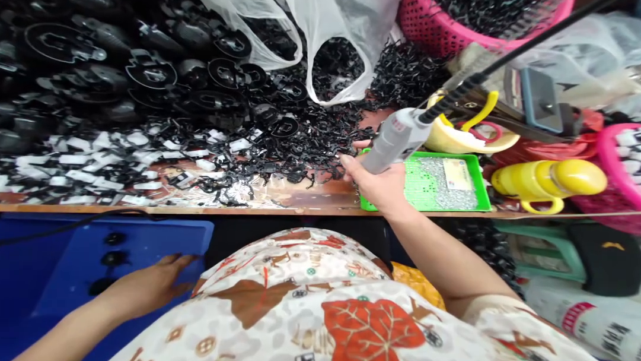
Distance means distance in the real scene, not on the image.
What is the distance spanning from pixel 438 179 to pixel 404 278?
0.392m

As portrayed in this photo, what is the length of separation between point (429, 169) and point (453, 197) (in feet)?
0.284

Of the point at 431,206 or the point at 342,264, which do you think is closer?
the point at 342,264

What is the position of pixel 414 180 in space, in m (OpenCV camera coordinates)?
(0.191, 0.000, 0.372)

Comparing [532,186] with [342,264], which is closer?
[342,264]

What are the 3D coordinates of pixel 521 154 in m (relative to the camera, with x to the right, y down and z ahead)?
(0.423, -0.072, 0.371)

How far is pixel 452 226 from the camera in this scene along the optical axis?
31.73 inches

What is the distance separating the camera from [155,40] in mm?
230

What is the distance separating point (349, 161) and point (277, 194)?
16.8 cm

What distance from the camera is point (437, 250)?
0.803 ft

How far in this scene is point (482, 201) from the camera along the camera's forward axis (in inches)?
14.16

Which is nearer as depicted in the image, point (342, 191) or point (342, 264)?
point (342, 264)

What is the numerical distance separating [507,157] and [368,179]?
0.394 m

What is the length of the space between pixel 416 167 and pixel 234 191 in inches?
13.93

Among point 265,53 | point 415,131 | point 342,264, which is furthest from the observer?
point 265,53

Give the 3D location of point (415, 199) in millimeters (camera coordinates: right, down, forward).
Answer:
(185, 49, 362)

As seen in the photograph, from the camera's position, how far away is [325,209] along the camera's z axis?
34.1 cm

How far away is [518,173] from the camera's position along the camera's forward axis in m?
0.347

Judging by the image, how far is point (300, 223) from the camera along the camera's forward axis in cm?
52.0

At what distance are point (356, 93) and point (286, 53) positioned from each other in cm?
16.4

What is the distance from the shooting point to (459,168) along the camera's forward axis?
0.379 meters

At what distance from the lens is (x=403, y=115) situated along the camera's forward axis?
0.476ft

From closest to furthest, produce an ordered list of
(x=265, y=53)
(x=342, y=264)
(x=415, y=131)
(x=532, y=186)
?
1. (x=415, y=131)
2. (x=342, y=264)
3. (x=265, y=53)
4. (x=532, y=186)
